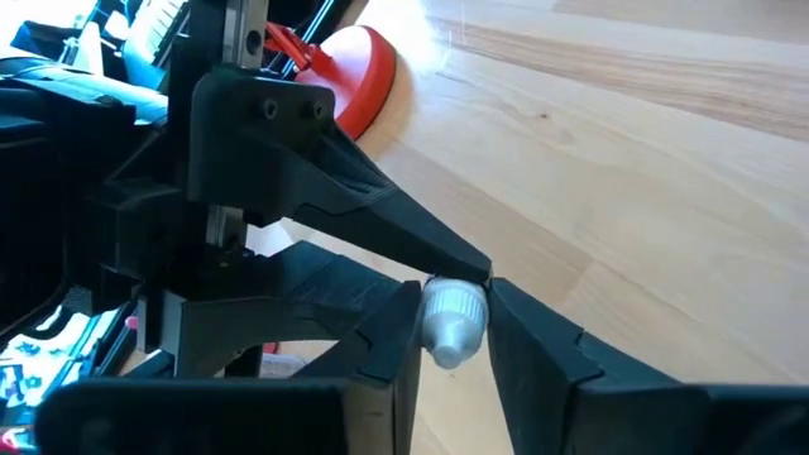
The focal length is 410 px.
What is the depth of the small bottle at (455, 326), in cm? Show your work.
Real span ≈ 2.1 cm
Opposite edges: (455, 279), (455, 367)
Span in the image = 367 − 279 = 88 px
Depth = focal length × real span / span in the image = 410 × 2.1 / 88 = 9.8 cm
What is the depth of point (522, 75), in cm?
30.3
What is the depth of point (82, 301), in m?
0.120
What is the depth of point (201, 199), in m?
0.110
